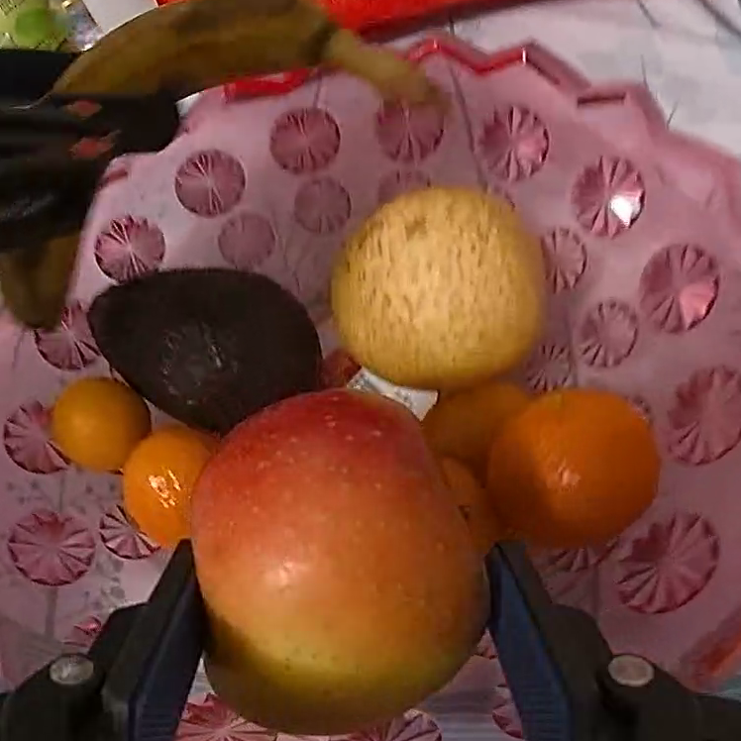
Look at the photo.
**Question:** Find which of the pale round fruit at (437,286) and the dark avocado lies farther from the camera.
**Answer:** The dark avocado is the farther one.

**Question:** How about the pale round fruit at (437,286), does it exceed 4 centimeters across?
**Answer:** Yes.

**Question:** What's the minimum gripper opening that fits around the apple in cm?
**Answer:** 5.0 centimeters, roughly.

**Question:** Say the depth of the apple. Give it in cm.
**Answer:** 9.3 centimeters.

